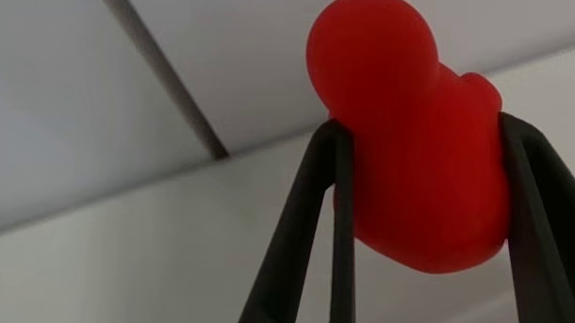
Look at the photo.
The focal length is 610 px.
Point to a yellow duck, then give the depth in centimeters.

can't see any yellow duck

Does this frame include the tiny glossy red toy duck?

yep

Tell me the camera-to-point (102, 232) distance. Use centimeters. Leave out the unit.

23.4

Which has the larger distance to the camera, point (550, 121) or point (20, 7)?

point (550, 121)

